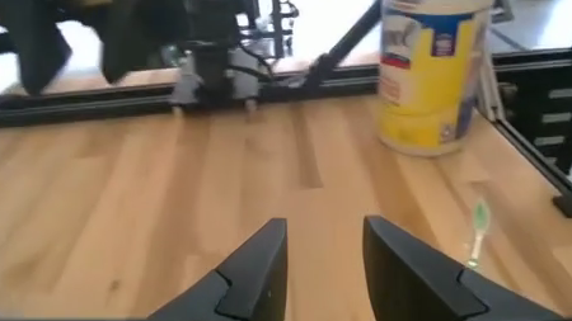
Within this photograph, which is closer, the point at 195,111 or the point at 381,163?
the point at 381,163

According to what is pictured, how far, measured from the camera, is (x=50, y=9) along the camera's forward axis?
240 mm

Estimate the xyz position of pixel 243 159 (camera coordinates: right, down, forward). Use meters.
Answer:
(-0.051, -0.002, 0.496)

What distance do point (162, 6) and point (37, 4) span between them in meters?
0.066

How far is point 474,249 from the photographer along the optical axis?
34.8 cm

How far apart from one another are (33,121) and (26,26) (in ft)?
1.535

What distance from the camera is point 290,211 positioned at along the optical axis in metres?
0.411

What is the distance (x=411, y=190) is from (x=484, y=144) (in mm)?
135

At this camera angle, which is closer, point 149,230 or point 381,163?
point 149,230

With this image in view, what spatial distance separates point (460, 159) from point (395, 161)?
73 mm

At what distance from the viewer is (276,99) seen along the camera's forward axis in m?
0.619

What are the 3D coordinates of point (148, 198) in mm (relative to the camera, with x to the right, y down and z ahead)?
(-149, 41, 447)

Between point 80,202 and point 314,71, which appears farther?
point 314,71

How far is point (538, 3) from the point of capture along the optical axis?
11.992ft

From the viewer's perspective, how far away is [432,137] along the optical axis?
45.3cm

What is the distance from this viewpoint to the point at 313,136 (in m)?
0.531

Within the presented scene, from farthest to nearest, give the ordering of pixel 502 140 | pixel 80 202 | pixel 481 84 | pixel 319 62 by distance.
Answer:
pixel 319 62 > pixel 481 84 > pixel 502 140 > pixel 80 202

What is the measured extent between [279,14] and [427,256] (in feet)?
6.612

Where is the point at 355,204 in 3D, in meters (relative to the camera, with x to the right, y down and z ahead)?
(0.070, 0.044, 0.413)

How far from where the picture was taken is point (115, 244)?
1.283ft

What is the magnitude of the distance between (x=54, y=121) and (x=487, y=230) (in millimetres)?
598

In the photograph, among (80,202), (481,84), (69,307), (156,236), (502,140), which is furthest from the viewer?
(481,84)

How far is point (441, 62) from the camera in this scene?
1.330ft
